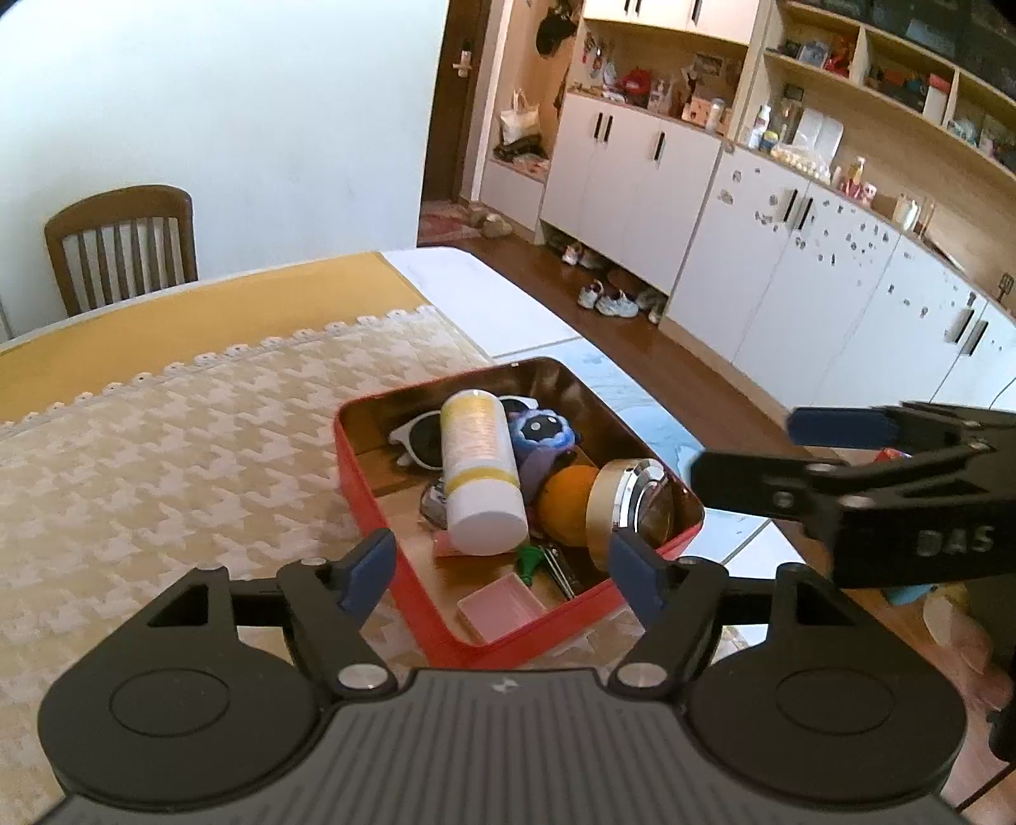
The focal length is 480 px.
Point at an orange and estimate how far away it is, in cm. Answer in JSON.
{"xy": [564, 504], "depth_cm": 28.3}
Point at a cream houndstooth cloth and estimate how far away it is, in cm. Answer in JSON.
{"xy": [159, 469], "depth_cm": 29.4}
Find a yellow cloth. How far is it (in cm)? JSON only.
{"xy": [210, 323], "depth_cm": 43.5}
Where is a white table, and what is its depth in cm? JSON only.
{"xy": [502, 301], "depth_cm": 56.4}
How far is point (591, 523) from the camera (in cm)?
26.6
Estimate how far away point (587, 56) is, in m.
1.955
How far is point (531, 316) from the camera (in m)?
0.549
